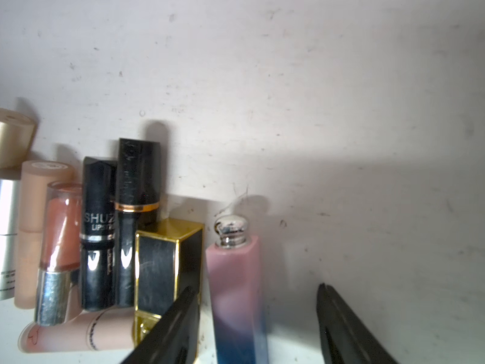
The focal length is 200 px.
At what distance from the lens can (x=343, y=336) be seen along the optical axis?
0.06 meters

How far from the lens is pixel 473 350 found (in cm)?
7.8

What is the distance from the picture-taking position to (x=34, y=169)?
0.395 ft

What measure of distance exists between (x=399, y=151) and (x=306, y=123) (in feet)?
0.13

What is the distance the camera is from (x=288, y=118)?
0.302ft

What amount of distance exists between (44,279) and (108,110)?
9.4 centimetres

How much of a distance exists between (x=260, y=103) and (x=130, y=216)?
0.265ft

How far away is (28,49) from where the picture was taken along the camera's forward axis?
0.445 ft

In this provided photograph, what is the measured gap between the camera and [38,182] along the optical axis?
0.12m

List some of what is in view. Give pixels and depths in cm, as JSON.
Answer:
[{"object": "pink-and-blue lipstick", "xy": [235, 283], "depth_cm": 8.8}]

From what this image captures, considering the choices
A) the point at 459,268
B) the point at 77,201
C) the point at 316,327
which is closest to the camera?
the point at 459,268

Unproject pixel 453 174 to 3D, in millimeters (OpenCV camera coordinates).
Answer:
(84, -3, 75)

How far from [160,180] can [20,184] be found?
84 millimetres

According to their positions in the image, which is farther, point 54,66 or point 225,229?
point 54,66

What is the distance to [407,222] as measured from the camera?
0.08m

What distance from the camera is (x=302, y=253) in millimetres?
97

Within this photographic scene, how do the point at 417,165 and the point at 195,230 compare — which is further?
the point at 195,230

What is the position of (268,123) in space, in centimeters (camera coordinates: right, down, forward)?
(1.3, -2.6, 9.5)
